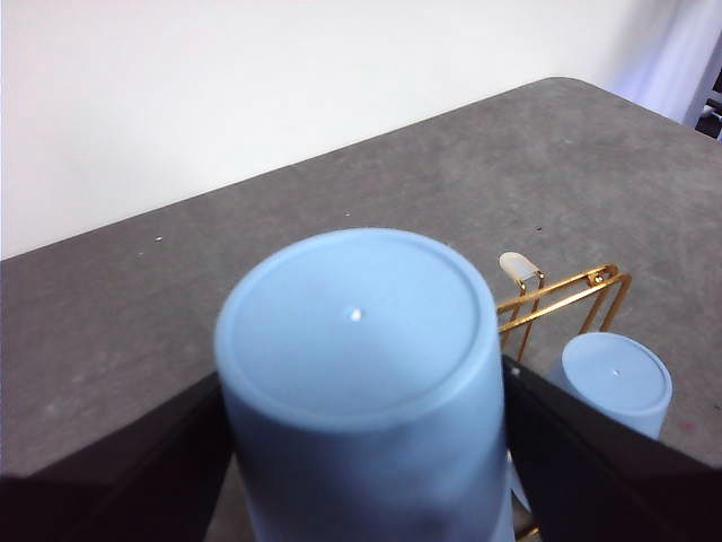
Estimate, in the real 3D scene, the distance from the spot at (x=238, y=501) to the seated cup at (x=615, y=378). [inches] No need to be exact. Just the number. Answer: 11
Along the viewing direction, how far away is the raised cup at (x=359, y=339)? [inches] No need to be exact. Just the number. Answer: 4
how much further is the spot at (x=6, y=209) than the seated cup at (x=615, y=378) from the cam
[inches] No need to be exact. Just the number. Answer: 10
Camera distance of the spot at (x=639, y=35)? [inches] No need to be exact. Just the number. Answer: 39
